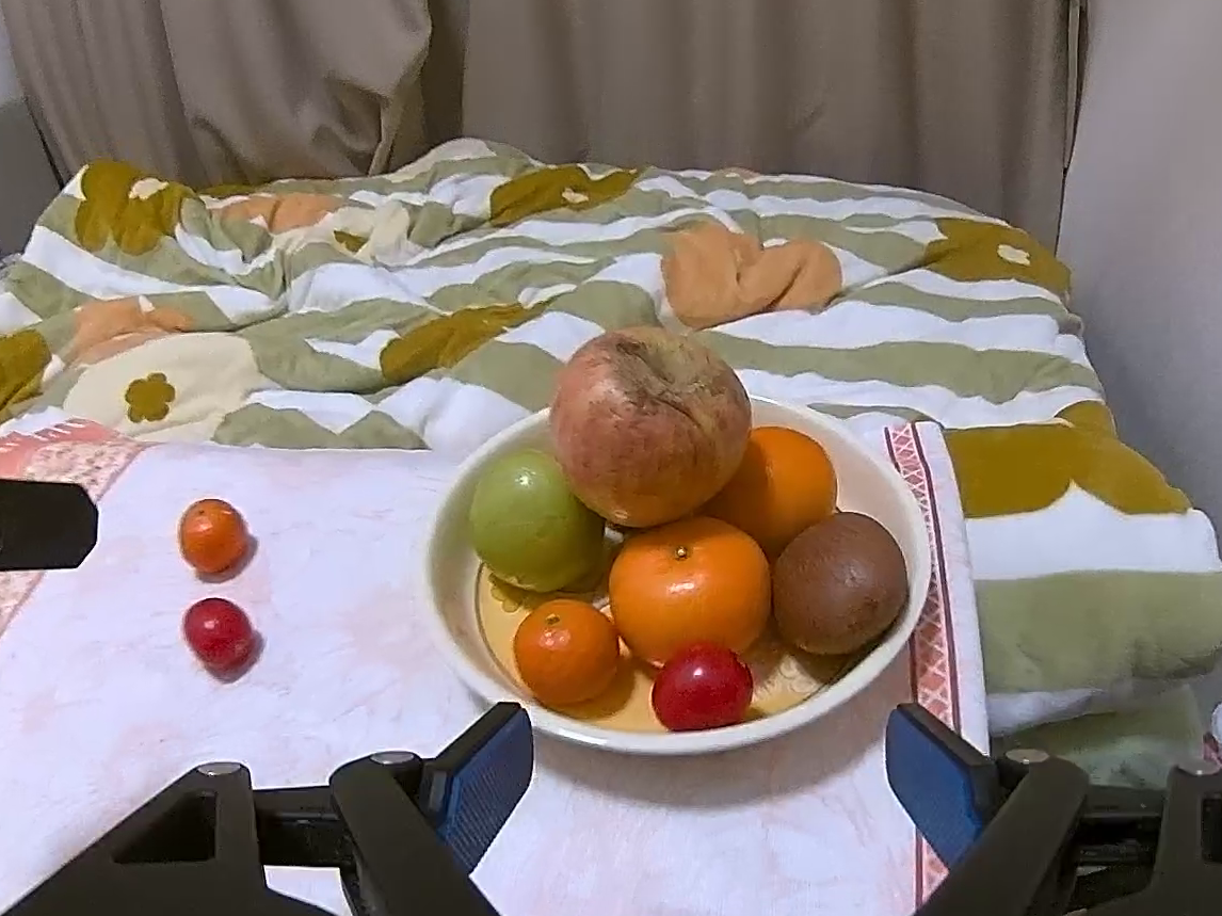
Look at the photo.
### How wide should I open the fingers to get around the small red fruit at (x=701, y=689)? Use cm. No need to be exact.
about 3 cm

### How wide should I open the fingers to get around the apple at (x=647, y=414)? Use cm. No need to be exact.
about 7 cm

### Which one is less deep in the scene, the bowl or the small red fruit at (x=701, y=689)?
the small red fruit

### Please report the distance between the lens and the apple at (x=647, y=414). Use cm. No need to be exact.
about 25 cm

